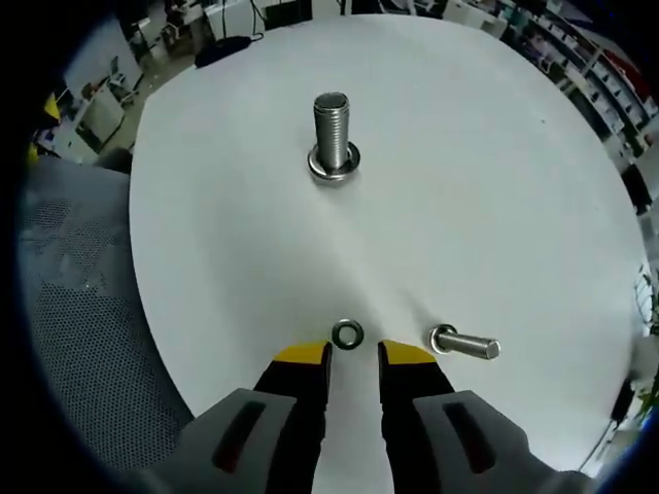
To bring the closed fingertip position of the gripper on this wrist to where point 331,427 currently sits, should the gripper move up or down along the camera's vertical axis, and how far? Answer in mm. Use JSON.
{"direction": "down", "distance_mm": 63}

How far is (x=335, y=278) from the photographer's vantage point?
13.4cm

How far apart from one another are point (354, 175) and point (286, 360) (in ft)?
0.421

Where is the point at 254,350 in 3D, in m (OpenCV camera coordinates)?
(-0.058, 0.066, 0.119)

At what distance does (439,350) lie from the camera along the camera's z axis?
0.118m

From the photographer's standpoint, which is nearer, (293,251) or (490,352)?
(490,352)

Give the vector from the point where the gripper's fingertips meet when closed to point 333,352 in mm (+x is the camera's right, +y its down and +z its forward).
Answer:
(-19, 8, -6)

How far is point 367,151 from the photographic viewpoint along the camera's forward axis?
0.529 feet

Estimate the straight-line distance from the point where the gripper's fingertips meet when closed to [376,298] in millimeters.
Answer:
25

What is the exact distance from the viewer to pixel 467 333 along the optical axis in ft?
0.410

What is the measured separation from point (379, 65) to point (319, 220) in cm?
23.4

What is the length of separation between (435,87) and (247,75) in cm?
24.0

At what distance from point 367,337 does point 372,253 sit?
0.173ft

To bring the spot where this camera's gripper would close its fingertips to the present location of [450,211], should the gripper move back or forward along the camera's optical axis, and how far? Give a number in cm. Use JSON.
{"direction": "forward", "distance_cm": 2.2}

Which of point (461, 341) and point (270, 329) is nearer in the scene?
point (461, 341)

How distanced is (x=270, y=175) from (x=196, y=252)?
0.082 meters

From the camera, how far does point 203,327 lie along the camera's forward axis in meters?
0.121

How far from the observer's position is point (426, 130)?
172 mm

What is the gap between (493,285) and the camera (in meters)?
0.135

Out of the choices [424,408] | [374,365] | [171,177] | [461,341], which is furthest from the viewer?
[171,177]

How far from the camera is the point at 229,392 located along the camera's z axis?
109 millimetres

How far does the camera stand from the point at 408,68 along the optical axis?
0.208 meters

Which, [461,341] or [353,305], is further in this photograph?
[353,305]

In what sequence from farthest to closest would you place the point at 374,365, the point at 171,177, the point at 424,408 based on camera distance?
the point at 171,177, the point at 374,365, the point at 424,408

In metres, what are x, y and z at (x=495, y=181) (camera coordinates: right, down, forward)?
(0.139, -0.061, 0.161)

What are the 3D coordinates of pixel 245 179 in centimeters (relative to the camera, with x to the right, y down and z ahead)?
(-7.8, -5.3, 15.2)

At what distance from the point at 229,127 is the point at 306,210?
131 millimetres
